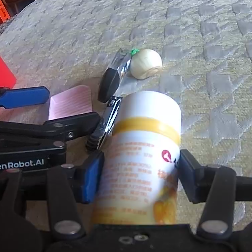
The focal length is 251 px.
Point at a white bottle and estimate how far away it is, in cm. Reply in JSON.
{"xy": [144, 143], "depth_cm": 12.2}
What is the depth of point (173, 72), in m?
0.23
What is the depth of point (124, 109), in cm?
14.6
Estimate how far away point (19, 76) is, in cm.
32.2
